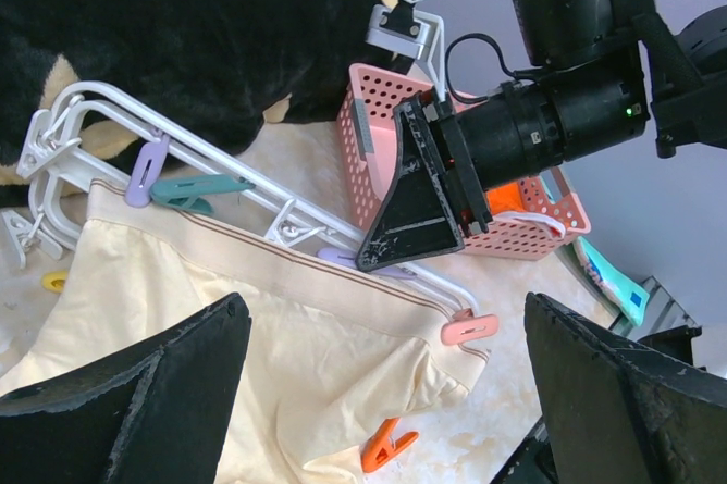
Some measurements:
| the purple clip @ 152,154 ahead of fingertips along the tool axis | 0.151 m |
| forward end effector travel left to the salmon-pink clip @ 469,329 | 0.078 m |
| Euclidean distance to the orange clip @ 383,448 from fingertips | 0.277 m |
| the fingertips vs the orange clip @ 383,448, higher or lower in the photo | higher |
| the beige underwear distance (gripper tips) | 0.186 m |
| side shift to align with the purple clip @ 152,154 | left by 0.147 m |
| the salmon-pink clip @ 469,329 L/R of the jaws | right |
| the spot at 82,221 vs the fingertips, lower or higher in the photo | higher |
